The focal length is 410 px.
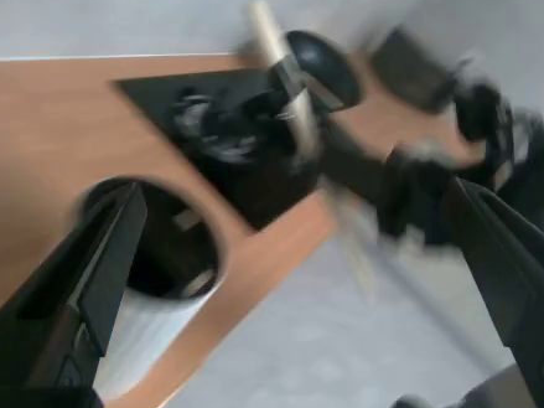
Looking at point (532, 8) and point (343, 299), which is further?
point (343, 299)

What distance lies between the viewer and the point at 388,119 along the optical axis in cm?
136.3

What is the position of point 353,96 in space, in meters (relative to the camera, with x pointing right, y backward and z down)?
(0.204, -1.005, -0.268)

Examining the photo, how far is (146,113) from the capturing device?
27.28 inches

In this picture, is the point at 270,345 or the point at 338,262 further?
the point at 338,262

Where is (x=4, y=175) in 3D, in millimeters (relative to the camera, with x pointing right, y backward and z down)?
(-339, -501, -36)

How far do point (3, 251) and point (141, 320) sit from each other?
256 mm

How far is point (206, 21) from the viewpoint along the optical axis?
849 millimetres

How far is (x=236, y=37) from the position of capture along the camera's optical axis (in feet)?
3.173

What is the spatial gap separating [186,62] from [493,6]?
1.295 meters

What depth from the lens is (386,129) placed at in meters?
1.307

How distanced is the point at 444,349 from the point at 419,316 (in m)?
0.208

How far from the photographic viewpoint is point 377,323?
2.015 m

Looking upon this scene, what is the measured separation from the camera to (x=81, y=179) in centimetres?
55.5

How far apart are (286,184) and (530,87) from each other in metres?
1.314

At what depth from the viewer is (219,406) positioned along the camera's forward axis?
132.6cm

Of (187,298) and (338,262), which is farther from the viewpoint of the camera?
(338,262)

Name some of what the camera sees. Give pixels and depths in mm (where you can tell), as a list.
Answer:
- dark pan [317, 65]: 1025 mm
- knife [299, 101]
- holder [150, 300]: 302 mm
